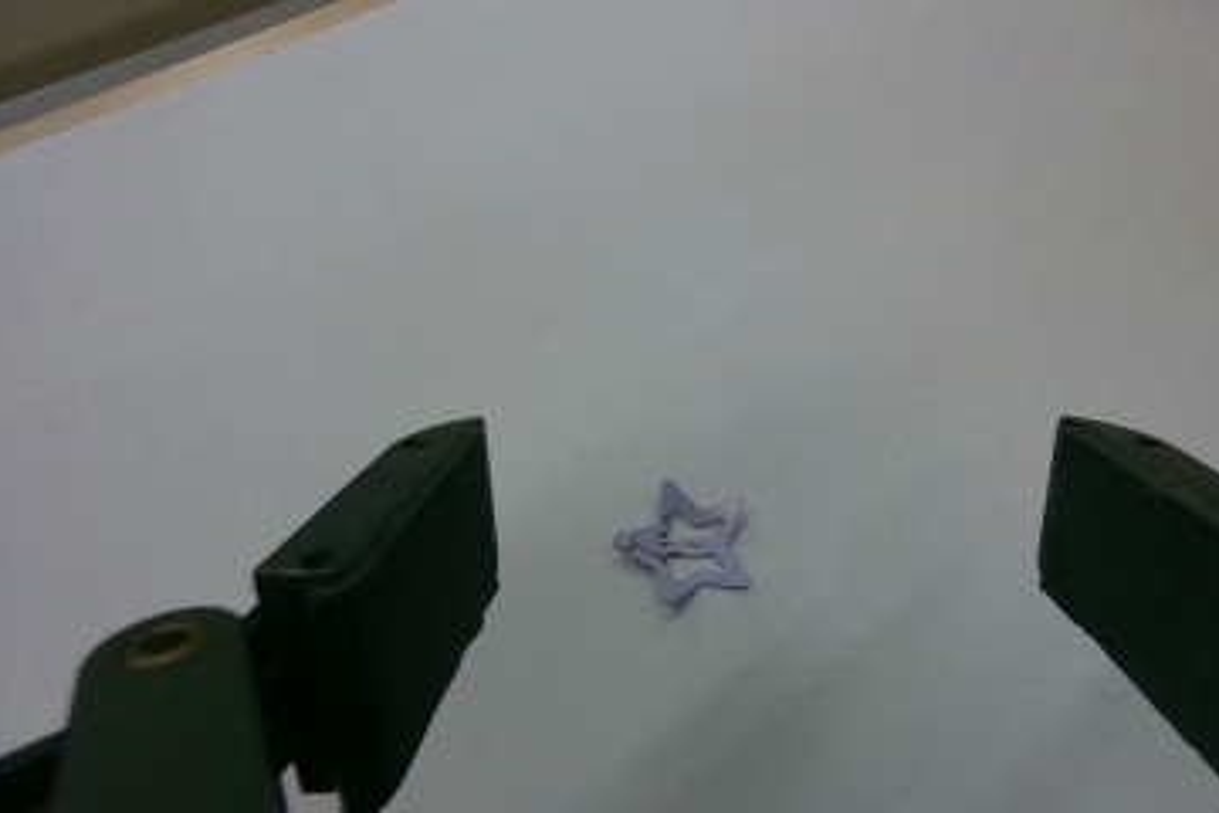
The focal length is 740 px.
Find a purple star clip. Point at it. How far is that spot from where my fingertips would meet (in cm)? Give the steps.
Where the fingertips would meet: pixel (770, 455), depth ≈ 11.4 cm
Purple star clip: pixel (645, 543), depth ≈ 17.1 cm
Forward = object depth − fingertip depth = 17.1 − 11.4 = 5.7 cm
Right of the fingertips ≈ -2.4 cm
Down from the fingertips ≈ 2.4 cm
Straight-line distance = √(forward² + right² + down²) = √(5.7² + (-2.4)² + 2.4²) = 6.6 cm
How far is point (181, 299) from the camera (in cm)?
25.8
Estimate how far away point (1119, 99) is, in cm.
26.1
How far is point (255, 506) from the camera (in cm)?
19.5
